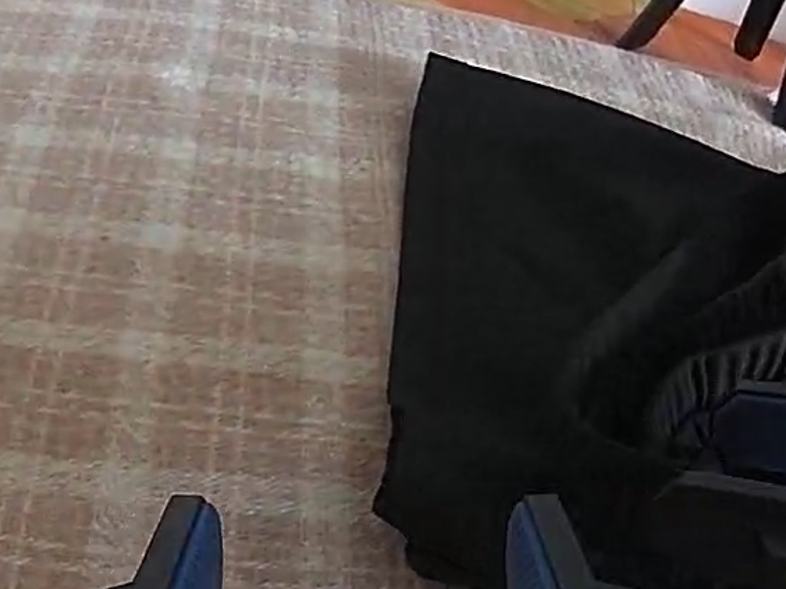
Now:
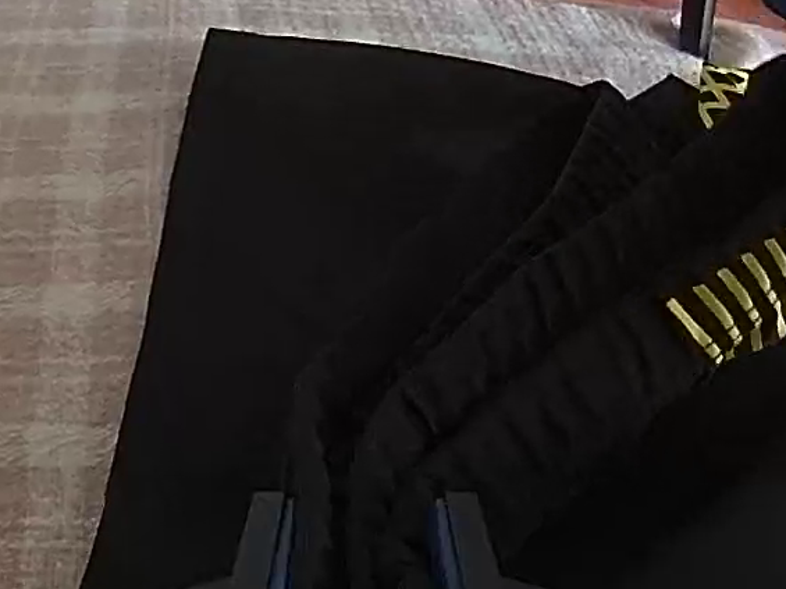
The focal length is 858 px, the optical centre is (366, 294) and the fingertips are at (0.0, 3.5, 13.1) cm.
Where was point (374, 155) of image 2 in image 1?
[558, 183]
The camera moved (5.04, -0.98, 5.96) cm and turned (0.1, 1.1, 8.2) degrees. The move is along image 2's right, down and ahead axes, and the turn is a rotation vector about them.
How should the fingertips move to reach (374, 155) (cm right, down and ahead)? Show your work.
In image 1: (558, 183)
Lens distortion: small
Corrected for the turn = (558, 183) rotated by (-0.1, -1.1, -8.2) degrees = (523, 160)
Parallax in x = 523 − 374 = 149 px
Pixels from centre = 523 − 366 = 157 px
Depth = (focal length × move right − pixels from centre × move ahead) / parallax = (858 × 5.04 − 157 × 5.96) / 149 = (4324.32 − 935.72) / 149 = 3388.6 / 149 = 22.7 cm
Right of the camera = (x − centre x) × depth / focal length = (374 − 366) × 22.7 / 858 = 0.2 cm
Down from the camera = (y − centre y) × depth / focal length = (155 − 294) × 22.7 / 858 = -3.7 cm
Offset = (right, down, depth) − fingertips = (0.2, -3.7, 22.7) − (0.0, 3.5, 13.1) = (0.2, -7.2, 9.6) cm
Between the fingers? no
